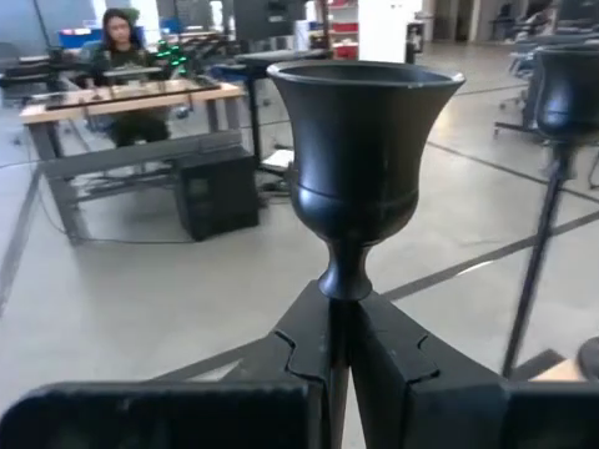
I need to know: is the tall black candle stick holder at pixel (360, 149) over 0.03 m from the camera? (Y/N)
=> Y
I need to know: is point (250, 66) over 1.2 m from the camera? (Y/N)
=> Y
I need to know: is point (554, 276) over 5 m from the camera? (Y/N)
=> N
